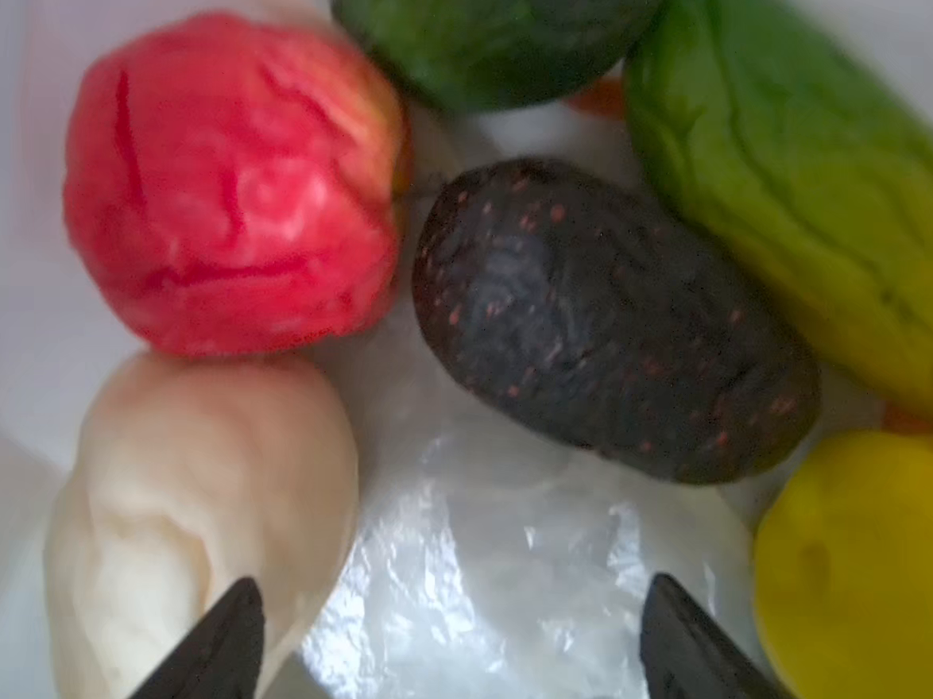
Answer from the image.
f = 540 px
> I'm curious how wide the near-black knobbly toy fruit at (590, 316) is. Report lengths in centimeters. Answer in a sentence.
The near-black knobbly toy fruit at (590, 316) has a width of 4.6 cm.
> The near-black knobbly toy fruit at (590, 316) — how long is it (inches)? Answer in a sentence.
Based on the photo, the length of the near-black knobbly toy fruit at (590, 316) is estimated at 3.3 in.
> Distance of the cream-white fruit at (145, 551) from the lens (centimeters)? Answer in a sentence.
Looking through the camera, the cream-white fruit at (145, 551) is about 9.5 cm away.
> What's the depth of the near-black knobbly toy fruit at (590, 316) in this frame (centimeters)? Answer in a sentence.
The camera is separated from the near-black knobbly toy fruit at (590, 316) by 9.6 cm.
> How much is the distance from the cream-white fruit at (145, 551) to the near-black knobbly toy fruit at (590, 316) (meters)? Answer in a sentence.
distance from the cream-white fruit at (145, 551) to the near-black knobbly toy fruit at (590, 316) is roughly 0.089 m
